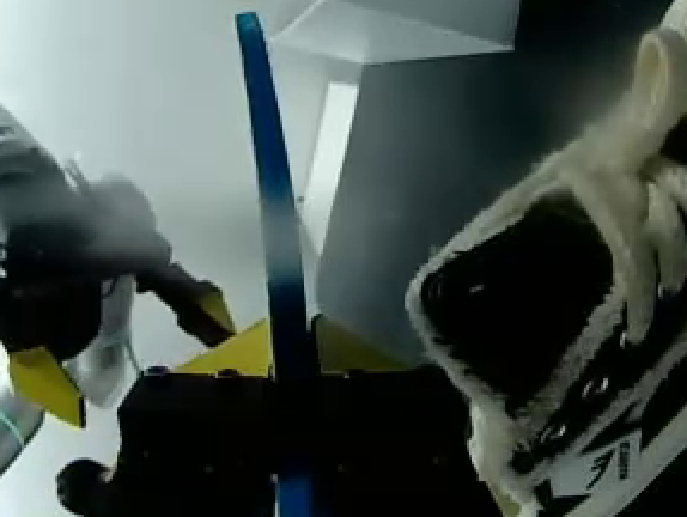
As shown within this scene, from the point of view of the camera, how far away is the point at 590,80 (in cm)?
24.9

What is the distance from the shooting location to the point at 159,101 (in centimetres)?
139.5

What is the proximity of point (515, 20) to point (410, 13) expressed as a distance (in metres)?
0.083

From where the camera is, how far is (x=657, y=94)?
0.368 feet

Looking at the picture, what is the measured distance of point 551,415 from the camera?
12.9 cm

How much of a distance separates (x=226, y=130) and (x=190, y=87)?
173 mm

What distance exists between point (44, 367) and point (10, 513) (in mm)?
2395

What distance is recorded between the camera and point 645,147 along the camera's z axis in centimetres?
12.1

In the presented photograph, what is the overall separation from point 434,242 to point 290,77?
1.190 metres

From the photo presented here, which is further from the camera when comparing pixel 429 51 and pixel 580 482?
pixel 429 51

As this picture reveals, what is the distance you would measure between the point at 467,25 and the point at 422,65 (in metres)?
0.176

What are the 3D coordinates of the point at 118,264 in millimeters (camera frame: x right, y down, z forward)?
(-134, 8, 284)

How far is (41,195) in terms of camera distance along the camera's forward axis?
0.275 metres

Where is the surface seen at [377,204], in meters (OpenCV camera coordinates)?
(0.038, -0.061, 0.573)

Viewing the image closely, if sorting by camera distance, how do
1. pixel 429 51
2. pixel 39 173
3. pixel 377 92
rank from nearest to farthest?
pixel 39 173
pixel 429 51
pixel 377 92

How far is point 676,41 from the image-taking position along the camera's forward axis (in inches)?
4.16

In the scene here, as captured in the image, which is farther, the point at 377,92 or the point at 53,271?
the point at 377,92

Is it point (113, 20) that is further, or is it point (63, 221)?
point (113, 20)

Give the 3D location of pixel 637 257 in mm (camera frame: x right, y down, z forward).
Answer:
(79, 4, 120)

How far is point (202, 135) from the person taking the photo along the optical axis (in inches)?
57.65

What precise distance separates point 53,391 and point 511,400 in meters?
0.181

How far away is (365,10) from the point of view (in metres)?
0.301

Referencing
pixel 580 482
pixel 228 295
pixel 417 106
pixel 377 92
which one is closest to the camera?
pixel 580 482
